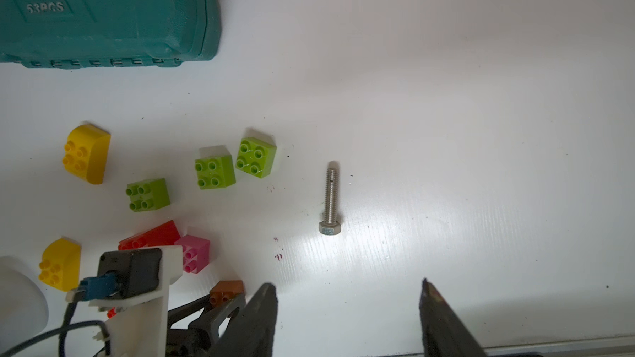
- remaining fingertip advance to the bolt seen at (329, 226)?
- Looks like 13.6 cm.
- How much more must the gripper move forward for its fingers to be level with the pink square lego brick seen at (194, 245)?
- That'd be 14.6 cm.
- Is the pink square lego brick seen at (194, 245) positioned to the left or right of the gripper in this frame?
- left
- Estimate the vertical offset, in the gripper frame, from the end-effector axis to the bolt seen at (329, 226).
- The gripper's vertical error to the bolt seen at (329, 226), expressed in its own frame, is 8.0 cm down.
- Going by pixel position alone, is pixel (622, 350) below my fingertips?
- Yes.
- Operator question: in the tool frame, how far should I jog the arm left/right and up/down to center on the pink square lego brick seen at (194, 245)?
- It's 17.9 cm to the left and 11.7 cm down.
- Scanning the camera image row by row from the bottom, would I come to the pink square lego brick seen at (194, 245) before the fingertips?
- No.
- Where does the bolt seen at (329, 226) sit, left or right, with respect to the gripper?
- Left!
